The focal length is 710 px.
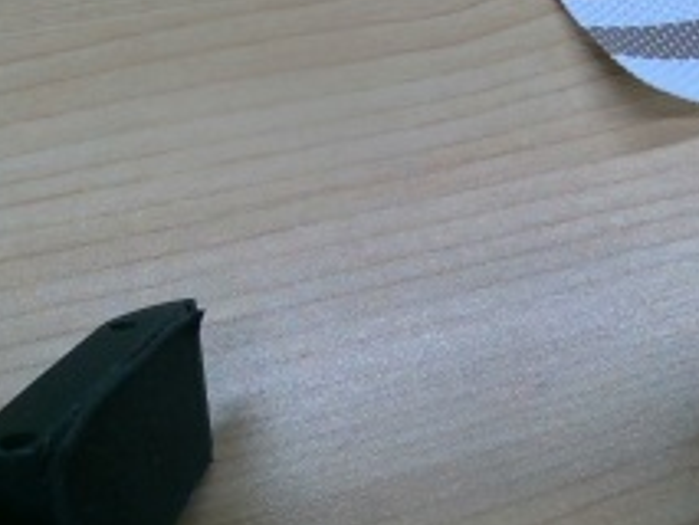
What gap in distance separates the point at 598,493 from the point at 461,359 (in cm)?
2.8

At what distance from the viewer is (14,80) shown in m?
0.145

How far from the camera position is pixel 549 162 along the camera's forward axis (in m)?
0.126

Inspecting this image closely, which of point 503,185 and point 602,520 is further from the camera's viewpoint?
point 503,185

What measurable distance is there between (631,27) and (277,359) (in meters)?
0.096

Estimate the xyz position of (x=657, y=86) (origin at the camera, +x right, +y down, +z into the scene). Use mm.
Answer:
(56, -32, 126)

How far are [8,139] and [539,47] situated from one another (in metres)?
0.101

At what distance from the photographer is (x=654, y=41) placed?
137 millimetres

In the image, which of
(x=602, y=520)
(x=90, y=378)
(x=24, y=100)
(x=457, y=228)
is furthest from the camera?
(x=24, y=100)

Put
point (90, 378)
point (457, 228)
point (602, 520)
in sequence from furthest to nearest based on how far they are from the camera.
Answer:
point (457, 228), point (602, 520), point (90, 378)

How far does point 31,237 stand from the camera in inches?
4.94

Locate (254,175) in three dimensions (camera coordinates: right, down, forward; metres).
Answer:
(-0.016, -0.015, 0.129)

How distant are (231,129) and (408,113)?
0.107 ft

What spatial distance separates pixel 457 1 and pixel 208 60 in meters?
0.052

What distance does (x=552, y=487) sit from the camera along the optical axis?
9.6cm

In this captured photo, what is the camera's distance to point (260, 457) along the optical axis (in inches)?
4.03

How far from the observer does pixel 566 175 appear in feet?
0.406

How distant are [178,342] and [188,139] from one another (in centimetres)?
6.1

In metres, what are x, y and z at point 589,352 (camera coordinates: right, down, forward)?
(0.037, 0.014, 0.106)

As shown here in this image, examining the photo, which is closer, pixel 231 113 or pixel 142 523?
pixel 142 523

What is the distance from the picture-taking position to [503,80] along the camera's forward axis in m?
0.136

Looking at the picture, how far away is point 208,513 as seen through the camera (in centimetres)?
9.9

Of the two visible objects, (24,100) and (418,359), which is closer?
(418,359)
